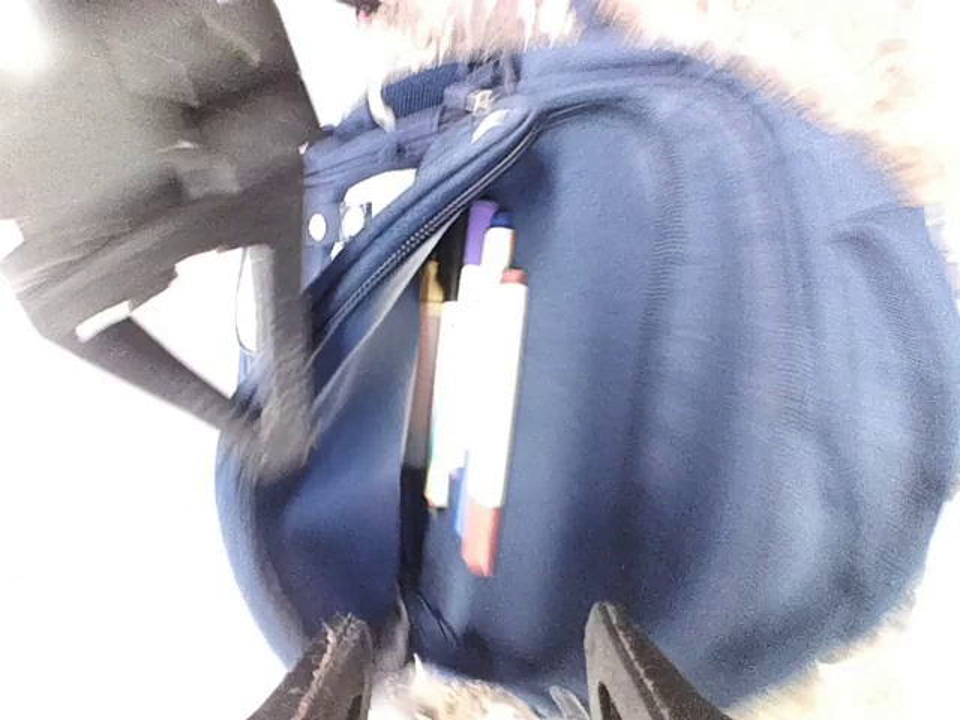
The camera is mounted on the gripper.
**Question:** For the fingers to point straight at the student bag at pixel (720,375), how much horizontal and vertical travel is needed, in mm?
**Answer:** 74 millimetres right / 25 millimetres up

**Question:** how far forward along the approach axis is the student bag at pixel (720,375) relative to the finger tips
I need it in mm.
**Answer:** About 67 millimetres

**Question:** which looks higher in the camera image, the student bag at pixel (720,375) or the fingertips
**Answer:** The student bag at pixel (720,375)

